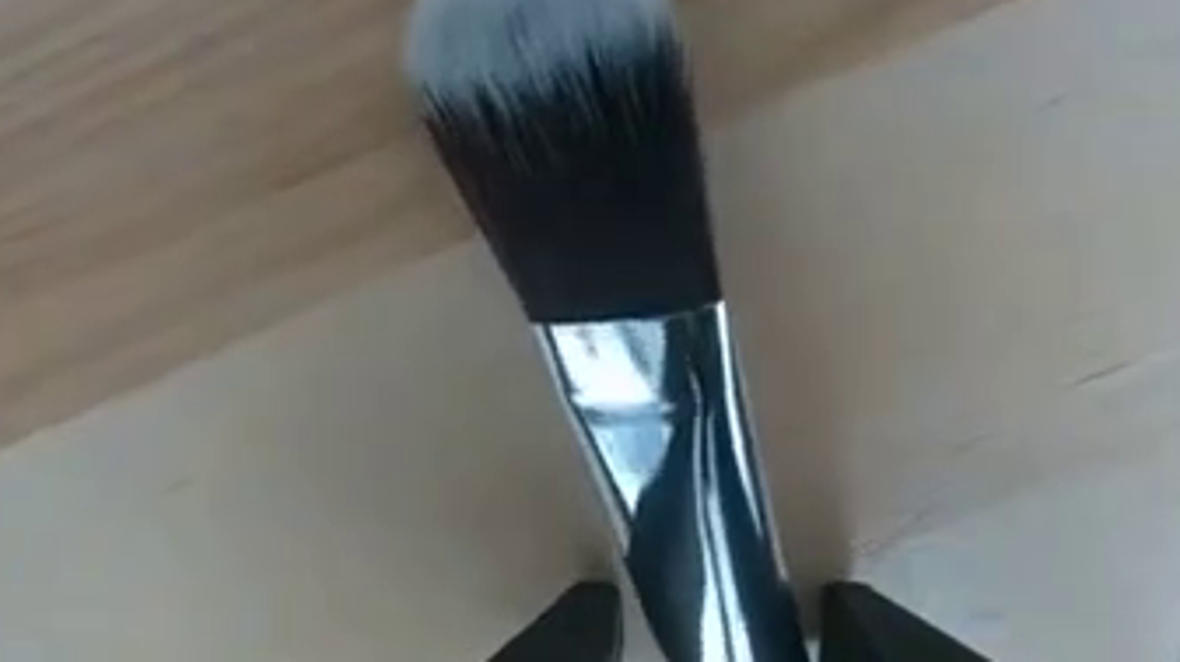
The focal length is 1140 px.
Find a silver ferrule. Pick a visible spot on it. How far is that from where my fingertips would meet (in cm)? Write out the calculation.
Where the fingertips would meet: at (725, 640), depth ~ 11.0 cm
Silver ferrule: at (649, 373), depth ~ 8.1 cm
Forward = object depth - fingertip depth = 8.1 - 11.0 = -2.9 cm
Right of the fingertips ~ -0.8 cm
Down from the fingertips ~ -2.4 cm
Straight-line distance = sqrt(forward**2 + right**2 + down**2) = sqrt((-2.9)**2 + (-0.8)**2 + (-2.4)**2) = 3.8 cm
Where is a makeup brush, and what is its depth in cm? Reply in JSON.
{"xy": [547, 64], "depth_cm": 7.1}
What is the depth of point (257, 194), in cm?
7.8
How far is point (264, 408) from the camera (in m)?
0.09
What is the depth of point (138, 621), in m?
0.10
